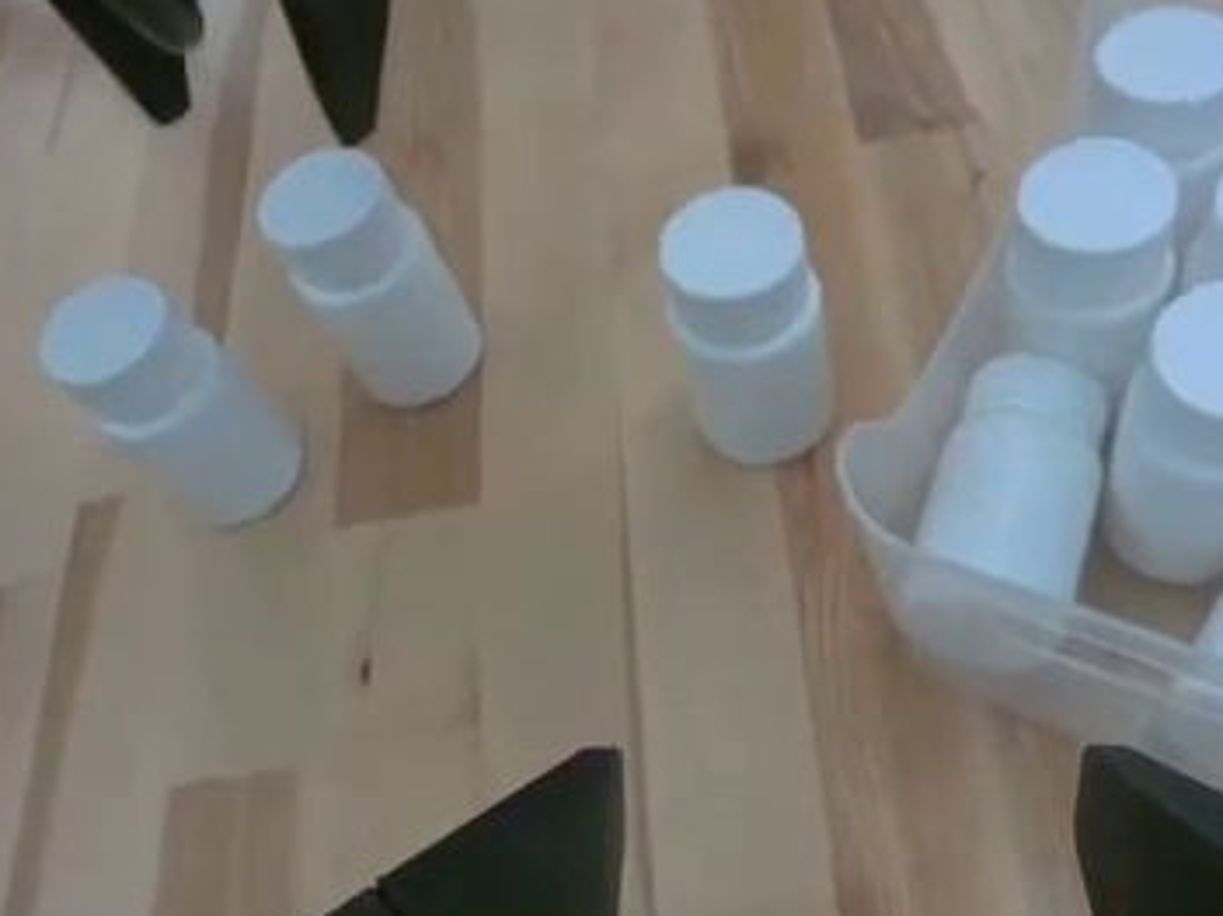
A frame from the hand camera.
Imagine sliding the bottle at (343, 228) to where the white cap at (729, 245) is: how far left/right, up/down and forward/back does it go, by the camera's axes? Answer: Right 4.0 inches; down 0.5 inches; back 0.9 inches
In this gripper camera view, is the bottle narrow enough to fit between fingers that open to 0.8 inches? (yes/no) Answer: No
Does the white cap at (729, 245) measure narrower than 2.9 inches? (yes/no) Answer: Yes
